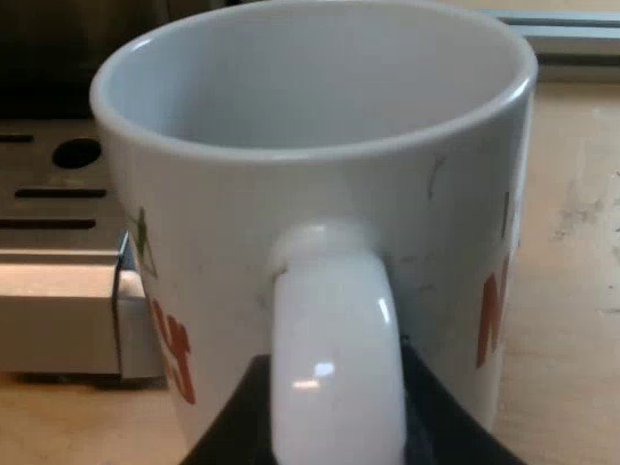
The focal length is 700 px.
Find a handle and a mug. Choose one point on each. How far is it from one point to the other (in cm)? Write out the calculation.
Handle: at (331, 366), depth ≈ 8.5 cm
Mug: at (320, 183), depth ≈ 10.2 cm
Difference in the image plane ≈ 2.4 cm
Depth difference = 10.2 - 8.5 = 1.7 cm
Total distance = √(difference in the image plane² + depth difference²) = √(2.4² + 1.7²) = 2.9 cm
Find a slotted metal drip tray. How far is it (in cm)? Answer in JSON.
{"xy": [23, 229], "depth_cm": 25.4}
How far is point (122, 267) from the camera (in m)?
0.24
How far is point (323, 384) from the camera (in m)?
0.08
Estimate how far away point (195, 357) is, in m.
0.13
